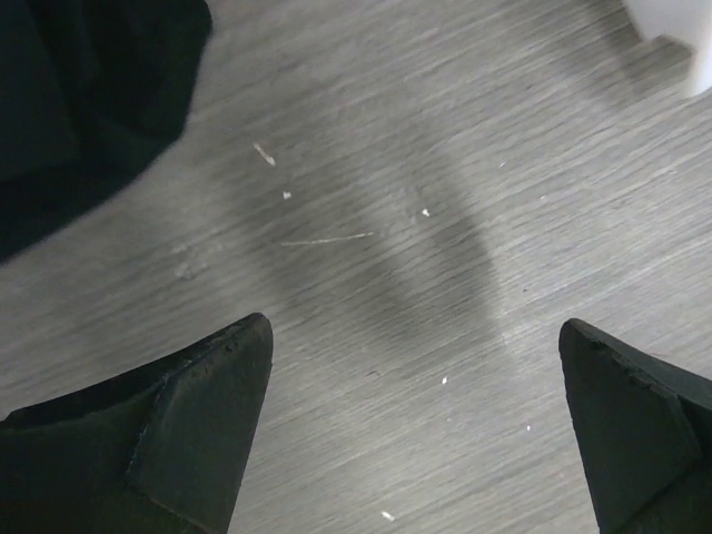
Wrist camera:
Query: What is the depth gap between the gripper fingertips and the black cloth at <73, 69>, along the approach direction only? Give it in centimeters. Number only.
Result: 5.2
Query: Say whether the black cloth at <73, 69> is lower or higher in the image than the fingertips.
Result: higher
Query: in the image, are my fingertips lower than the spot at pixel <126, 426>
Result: no
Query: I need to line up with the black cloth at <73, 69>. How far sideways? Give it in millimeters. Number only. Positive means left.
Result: 99
